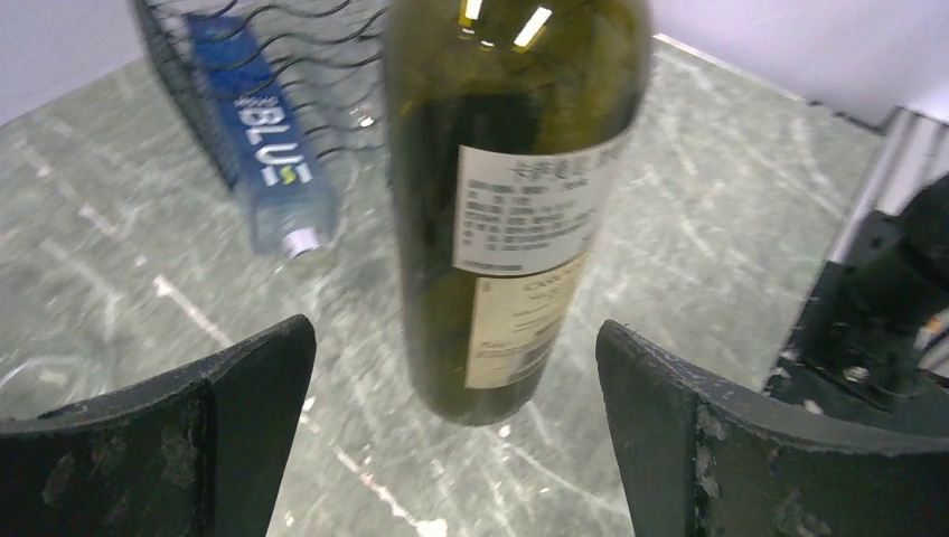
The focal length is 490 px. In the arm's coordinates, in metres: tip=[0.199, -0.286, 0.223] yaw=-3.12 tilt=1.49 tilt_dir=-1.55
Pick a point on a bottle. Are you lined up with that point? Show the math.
Bottle: pixel (518, 73)
Going straight down, the gripper lands at: (445, 474)
Error right in the image ≈ 0.012 m
Error up in the image ≈ 0.027 m
Image right, in the arm's axes = (cos(yaw), sin(yaw)) = (cos(-3.12), sin(-3.12)) = (-1.000, -0.022)
Image up, in the arm's axes = (-sin(yaw), cos(yaw)) = (0.022, -1.000)
Move = error right * image right + error up * image up = 0.012 * (-1.000, -0.022) + 0.027 * (0.022, -1.000) = (-0.011, -0.027) m
New position = tip + move = (0.199, -0.286) + (-0.011, -0.027) = (0.188, -0.313) m
Length of the move = sqrt((-0.011)^2 + (-0.027)^2) = 0.029 m
Lined up (within 0.02 m)? 0.029 >= 0.02, so no
